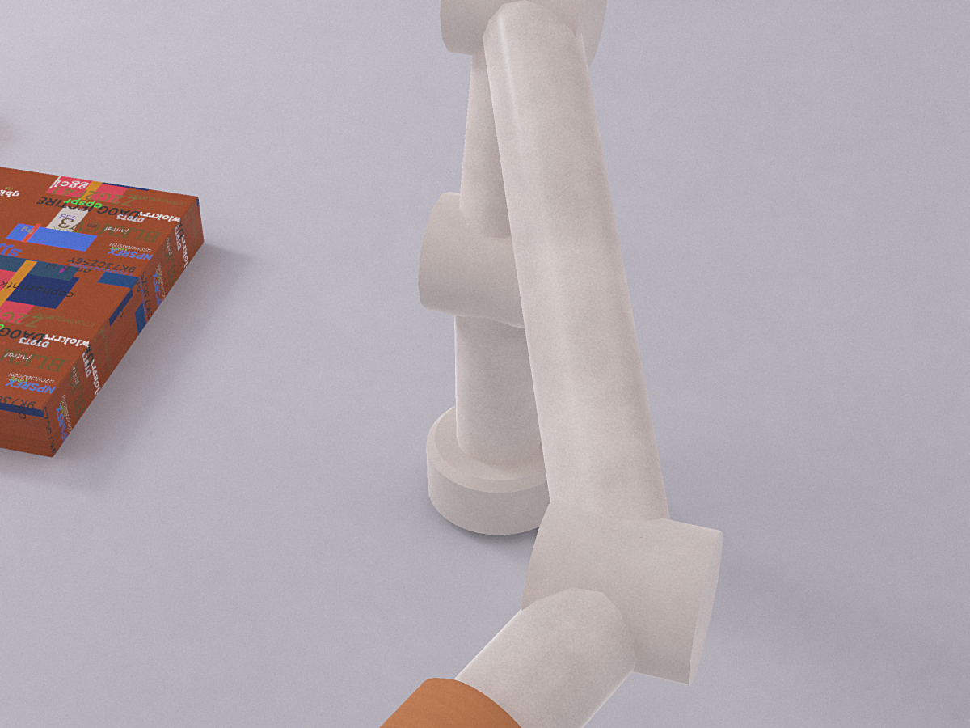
- farther of the surface at (85, 434) and the surface at (490, 13): surface at (85, 434)
- straight-line distance the surface at (316, 415) to the surface at (581, 136) (mm): 279
- the surface at (581, 136) depth (mm): 629
- viewer distance to the surface at (432, 120) (mm): 1081
- the surface at (191, 234) distance to camera (mm): 953
- depth reading for the surface at (53, 645) (mm): 732
- the surface at (316, 415) depth estimate (mm): 853
